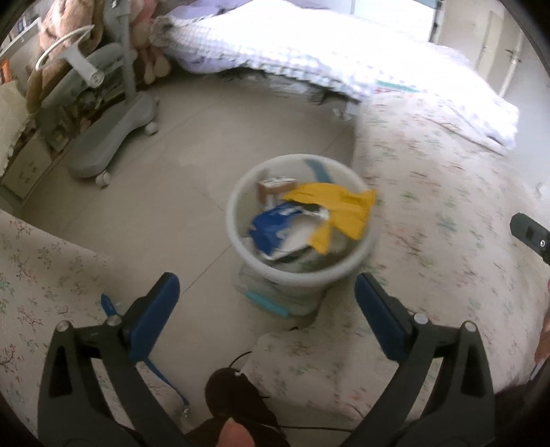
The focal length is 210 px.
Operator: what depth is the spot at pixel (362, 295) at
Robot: 94 millimetres
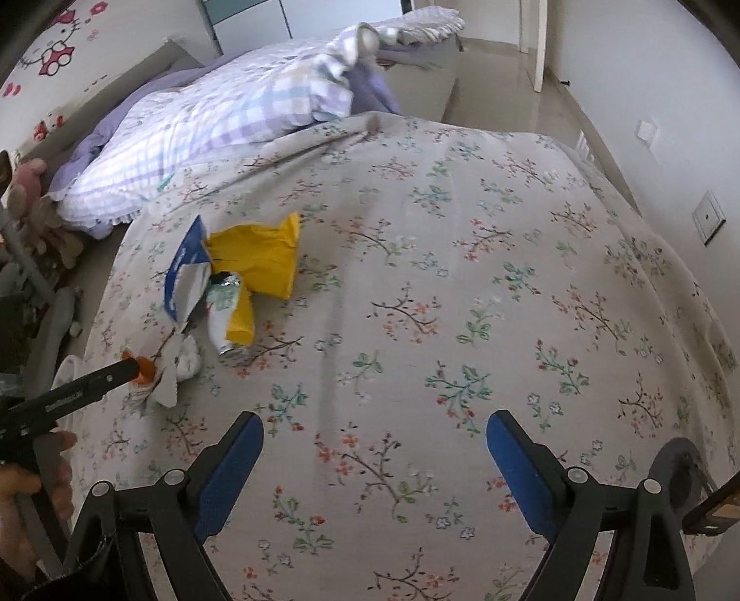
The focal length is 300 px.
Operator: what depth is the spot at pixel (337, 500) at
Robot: 161 millimetres
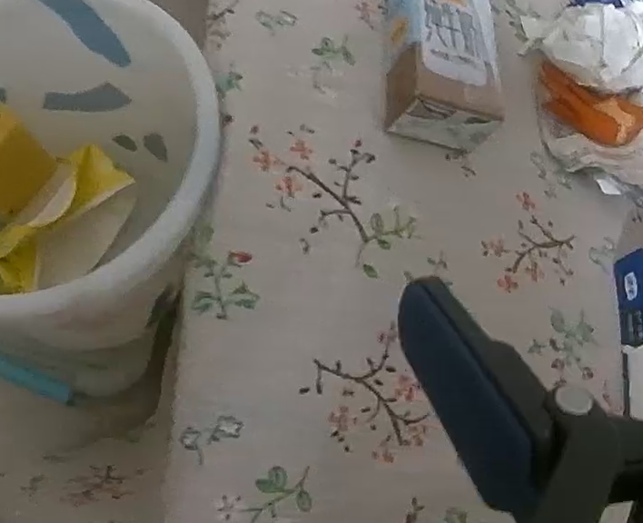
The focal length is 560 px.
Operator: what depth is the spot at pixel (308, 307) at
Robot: 224 millimetres
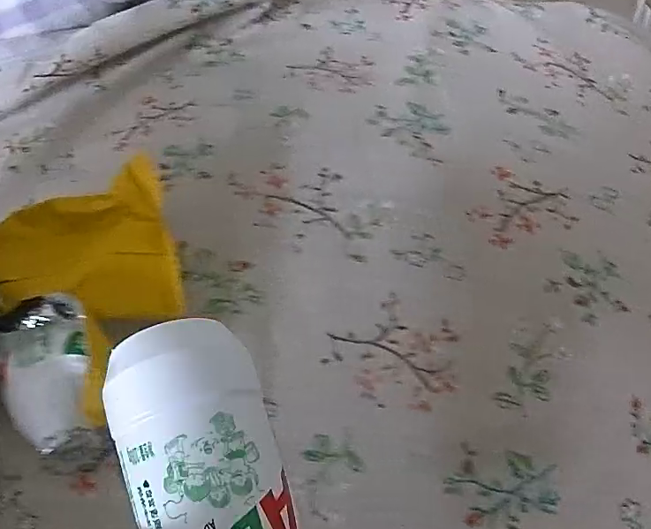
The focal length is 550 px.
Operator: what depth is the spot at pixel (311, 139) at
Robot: 296 millimetres
